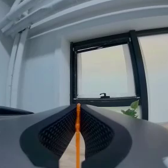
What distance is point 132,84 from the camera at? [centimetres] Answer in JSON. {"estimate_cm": 103.0}
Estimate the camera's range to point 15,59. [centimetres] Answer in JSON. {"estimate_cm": 105.4}
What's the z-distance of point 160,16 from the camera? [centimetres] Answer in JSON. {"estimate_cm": 60.7}
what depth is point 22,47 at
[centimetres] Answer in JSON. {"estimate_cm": 106.3}
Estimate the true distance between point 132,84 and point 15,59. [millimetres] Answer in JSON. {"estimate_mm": 1598}
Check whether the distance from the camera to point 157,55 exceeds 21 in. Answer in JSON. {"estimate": true}
